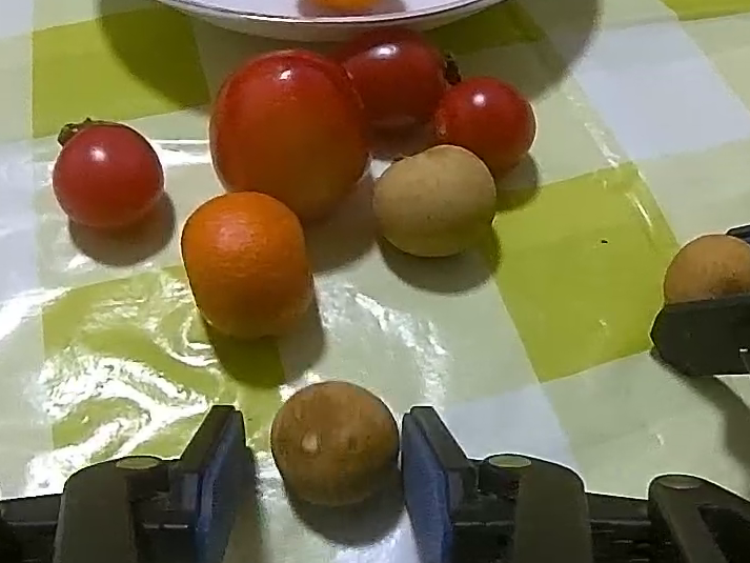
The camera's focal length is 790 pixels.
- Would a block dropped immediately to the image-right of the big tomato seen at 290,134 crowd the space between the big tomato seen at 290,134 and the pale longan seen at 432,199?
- Yes
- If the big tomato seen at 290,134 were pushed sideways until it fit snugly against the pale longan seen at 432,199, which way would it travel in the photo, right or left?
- Right
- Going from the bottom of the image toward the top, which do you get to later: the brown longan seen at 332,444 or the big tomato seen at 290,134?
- The big tomato
